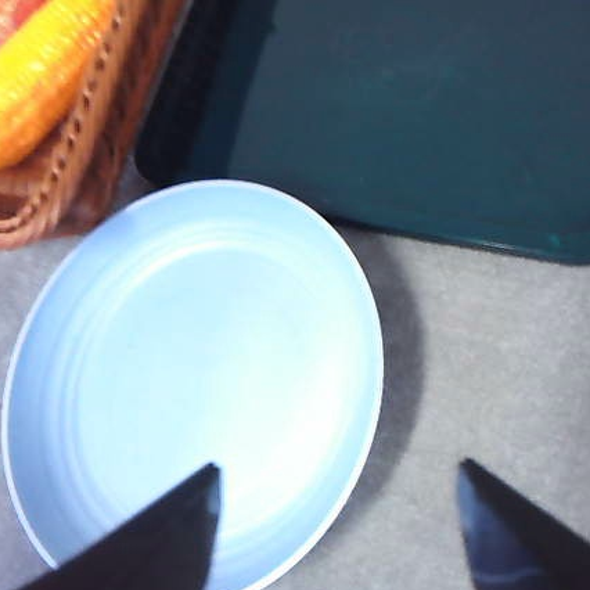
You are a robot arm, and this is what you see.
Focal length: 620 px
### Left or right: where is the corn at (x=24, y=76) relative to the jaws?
left

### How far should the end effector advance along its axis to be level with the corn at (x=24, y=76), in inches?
10 inches

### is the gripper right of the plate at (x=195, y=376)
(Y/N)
Y

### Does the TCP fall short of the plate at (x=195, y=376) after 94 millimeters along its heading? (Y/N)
Y

